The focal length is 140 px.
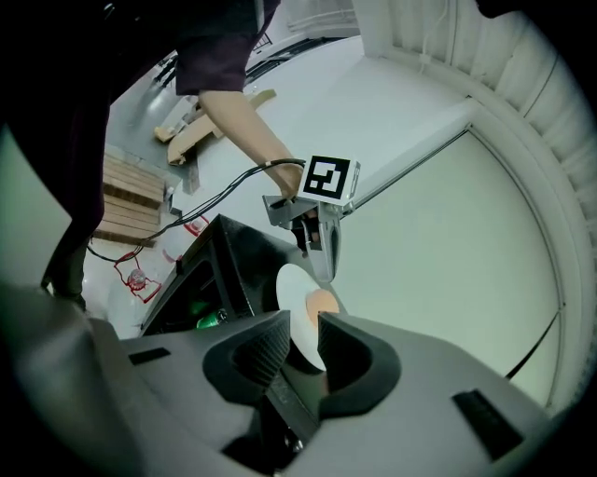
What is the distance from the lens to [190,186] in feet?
4.239

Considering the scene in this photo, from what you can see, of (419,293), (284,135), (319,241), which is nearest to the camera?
(319,241)

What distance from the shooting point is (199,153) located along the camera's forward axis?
1431mm

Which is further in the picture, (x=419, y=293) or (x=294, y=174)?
(x=419, y=293)

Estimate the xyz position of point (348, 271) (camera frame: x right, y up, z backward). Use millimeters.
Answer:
(245, -163, -710)

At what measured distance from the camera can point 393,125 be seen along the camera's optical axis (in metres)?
0.556

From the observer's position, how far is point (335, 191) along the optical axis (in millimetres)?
164

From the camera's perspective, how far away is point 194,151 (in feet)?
4.990

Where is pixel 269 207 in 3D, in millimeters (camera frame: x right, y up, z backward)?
(-59, 60, -247)

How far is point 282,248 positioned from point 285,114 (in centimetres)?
119.3

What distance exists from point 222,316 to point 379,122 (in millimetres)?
1117

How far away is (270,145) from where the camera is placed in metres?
0.216

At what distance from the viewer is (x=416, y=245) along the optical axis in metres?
0.607

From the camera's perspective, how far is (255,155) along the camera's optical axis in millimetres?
220

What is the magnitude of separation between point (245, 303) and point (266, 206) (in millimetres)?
176

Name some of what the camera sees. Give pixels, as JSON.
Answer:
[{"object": "plate", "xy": [293, 299]}]

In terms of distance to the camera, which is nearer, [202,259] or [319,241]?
[202,259]

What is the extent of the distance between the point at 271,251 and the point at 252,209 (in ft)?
2.247
